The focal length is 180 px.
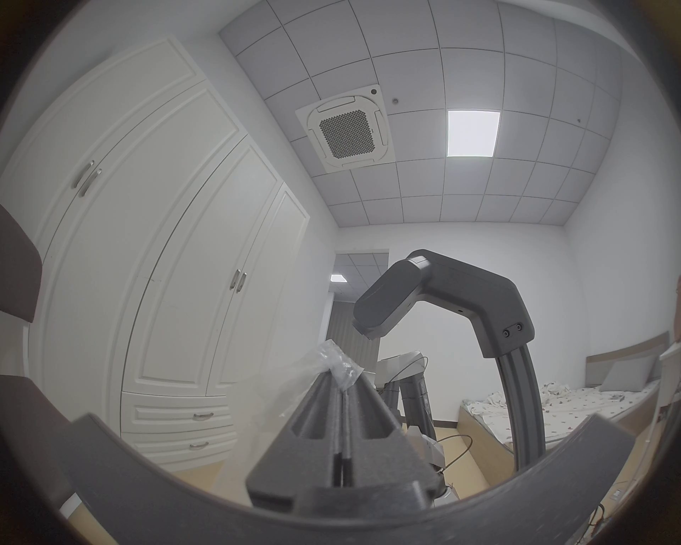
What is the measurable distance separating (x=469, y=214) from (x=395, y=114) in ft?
6.104

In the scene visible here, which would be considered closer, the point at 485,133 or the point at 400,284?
the point at 400,284

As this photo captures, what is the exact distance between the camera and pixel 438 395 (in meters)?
1.787

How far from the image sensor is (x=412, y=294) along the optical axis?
183 millimetres

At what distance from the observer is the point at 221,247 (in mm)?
781

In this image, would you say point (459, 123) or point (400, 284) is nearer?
point (400, 284)

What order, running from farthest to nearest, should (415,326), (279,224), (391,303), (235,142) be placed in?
(415,326) > (279,224) > (235,142) > (391,303)

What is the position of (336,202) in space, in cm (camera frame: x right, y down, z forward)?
(-6.2, -115.7, 289.4)

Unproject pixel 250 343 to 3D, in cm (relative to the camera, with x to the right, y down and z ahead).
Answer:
(-51.1, 40.2, 94.7)

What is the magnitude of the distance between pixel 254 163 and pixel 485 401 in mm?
2984

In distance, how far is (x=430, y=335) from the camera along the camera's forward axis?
214.8cm

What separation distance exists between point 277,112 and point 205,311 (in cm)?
221.7

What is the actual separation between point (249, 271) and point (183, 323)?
0.439 metres

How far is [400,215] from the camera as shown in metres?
2.854

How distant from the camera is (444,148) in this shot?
164.3 centimetres

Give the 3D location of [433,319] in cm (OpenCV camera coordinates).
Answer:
(122.4, 60.4, 222.5)

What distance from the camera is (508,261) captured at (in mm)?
2077

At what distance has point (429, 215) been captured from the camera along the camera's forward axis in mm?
2680

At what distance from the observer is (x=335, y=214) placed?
10.433 feet

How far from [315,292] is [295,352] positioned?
90.6cm

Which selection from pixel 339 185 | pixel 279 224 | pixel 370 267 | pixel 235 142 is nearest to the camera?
pixel 235 142

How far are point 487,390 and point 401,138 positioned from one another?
307.7cm

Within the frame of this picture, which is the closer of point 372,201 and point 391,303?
point 391,303
